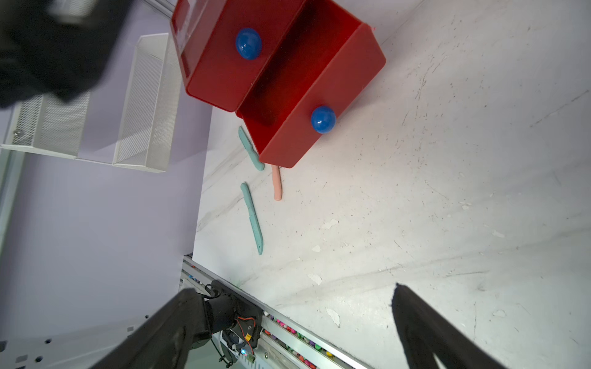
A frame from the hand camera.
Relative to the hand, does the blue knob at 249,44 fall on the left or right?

That's left.

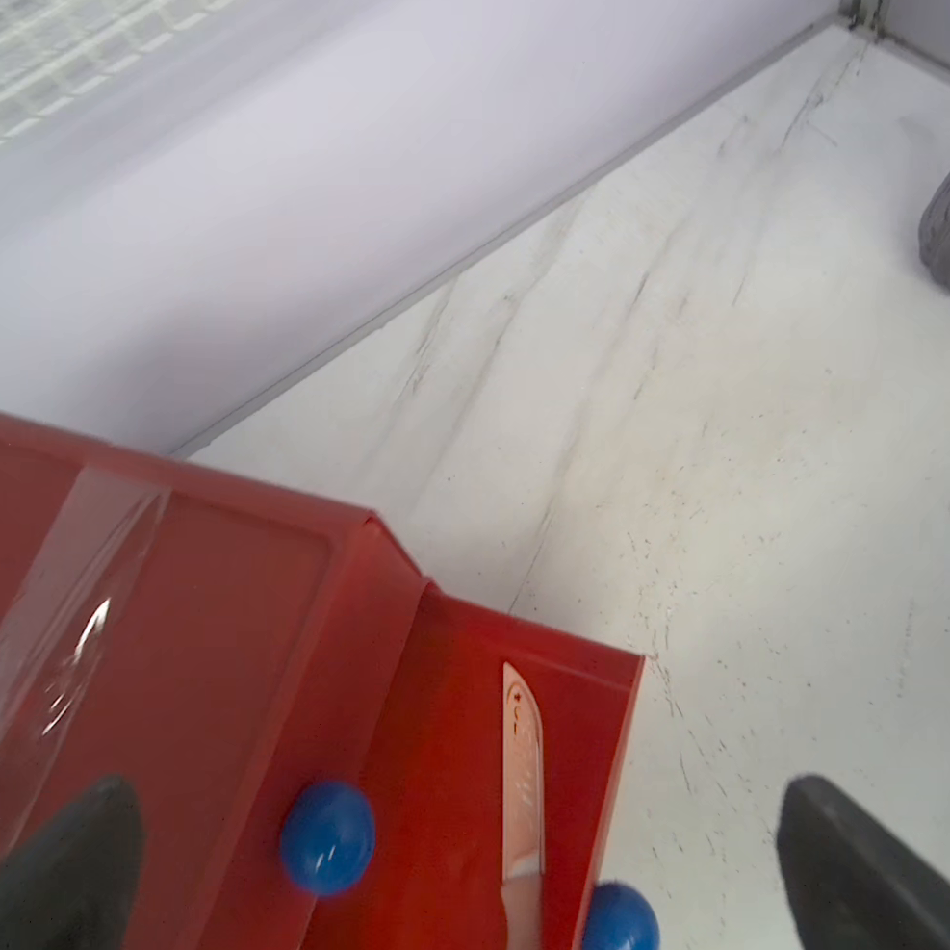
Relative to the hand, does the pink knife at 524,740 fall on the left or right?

That's right.

